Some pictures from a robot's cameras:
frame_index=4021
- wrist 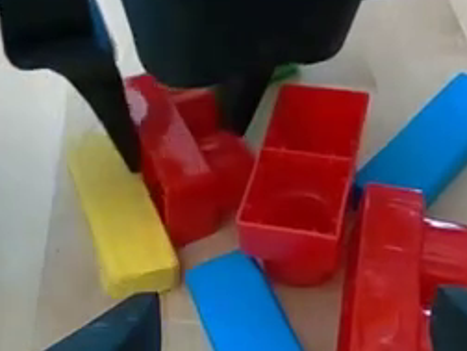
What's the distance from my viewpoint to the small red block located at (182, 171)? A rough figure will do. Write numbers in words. eight inches
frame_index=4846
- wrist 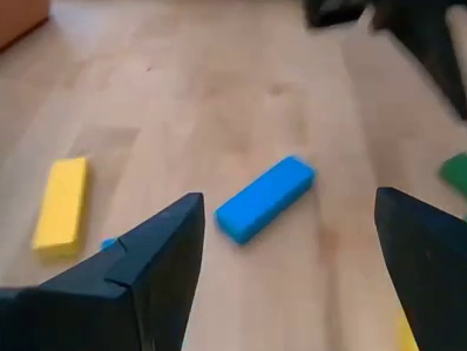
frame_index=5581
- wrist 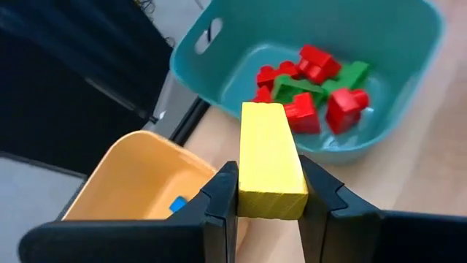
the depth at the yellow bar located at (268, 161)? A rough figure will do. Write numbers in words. four inches
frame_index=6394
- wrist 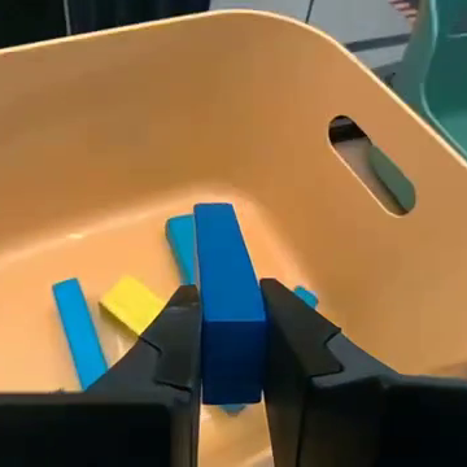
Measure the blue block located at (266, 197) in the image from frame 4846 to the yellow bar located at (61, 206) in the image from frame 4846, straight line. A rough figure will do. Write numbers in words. five inches
